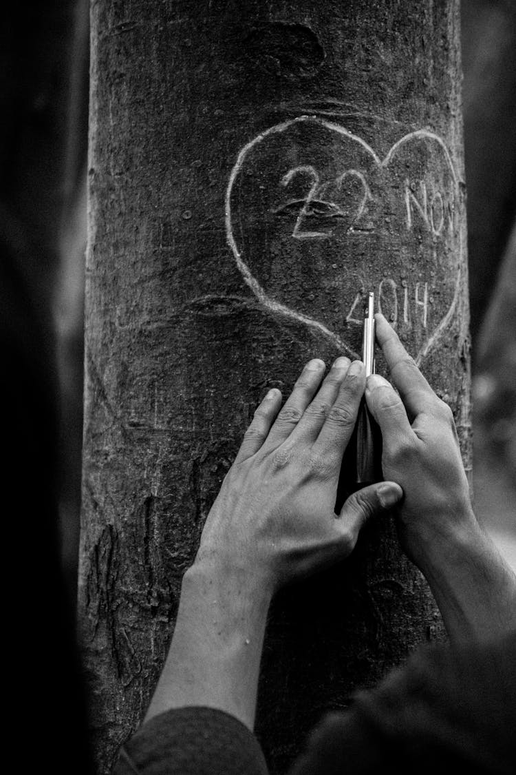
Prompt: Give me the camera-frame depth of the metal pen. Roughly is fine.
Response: 0.86 meters

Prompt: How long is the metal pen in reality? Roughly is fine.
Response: 0.14 meters

